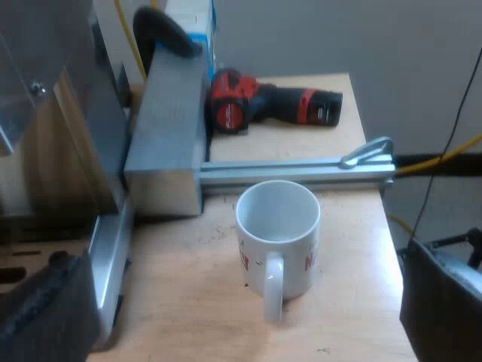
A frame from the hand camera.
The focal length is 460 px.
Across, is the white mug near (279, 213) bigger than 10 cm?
no

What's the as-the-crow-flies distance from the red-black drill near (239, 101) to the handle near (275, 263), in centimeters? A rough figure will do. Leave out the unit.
29

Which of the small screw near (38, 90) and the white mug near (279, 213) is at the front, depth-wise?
small screw

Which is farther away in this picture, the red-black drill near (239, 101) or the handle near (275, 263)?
red-black drill

